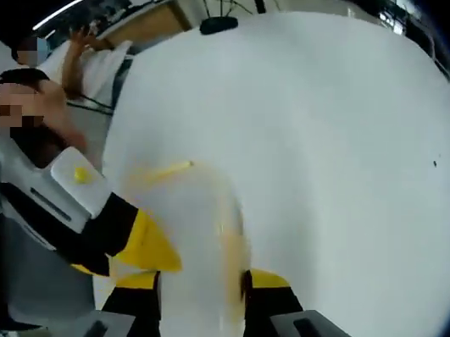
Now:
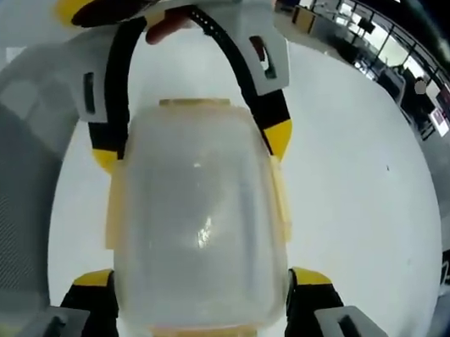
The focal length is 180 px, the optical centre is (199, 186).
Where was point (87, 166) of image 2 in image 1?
hidden
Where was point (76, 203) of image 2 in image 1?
hidden
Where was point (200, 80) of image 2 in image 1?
[201, 98]
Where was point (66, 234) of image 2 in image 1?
hidden
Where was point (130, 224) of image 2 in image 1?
hidden
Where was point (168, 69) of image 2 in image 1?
[170, 91]
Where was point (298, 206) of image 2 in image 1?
[306, 239]
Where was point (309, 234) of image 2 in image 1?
[316, 270]
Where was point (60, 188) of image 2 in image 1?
hidden
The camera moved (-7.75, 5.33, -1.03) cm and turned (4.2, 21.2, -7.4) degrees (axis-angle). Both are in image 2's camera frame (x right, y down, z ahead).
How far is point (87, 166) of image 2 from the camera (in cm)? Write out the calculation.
In image 1: hidden, so can't triangulate
Estimated depth: about 20.1 cm
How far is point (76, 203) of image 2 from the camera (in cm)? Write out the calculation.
In image 1: hidden, so can't triangulate
Estimated depth: about 18.1 cm
